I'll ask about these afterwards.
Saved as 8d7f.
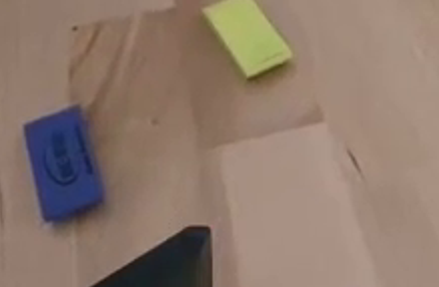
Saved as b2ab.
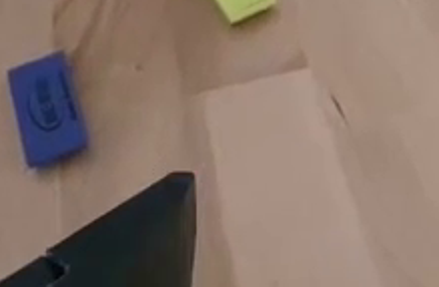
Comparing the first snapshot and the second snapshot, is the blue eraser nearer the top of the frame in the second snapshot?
yes
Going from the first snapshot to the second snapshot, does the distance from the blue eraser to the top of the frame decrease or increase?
decrease
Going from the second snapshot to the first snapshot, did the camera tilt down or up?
up
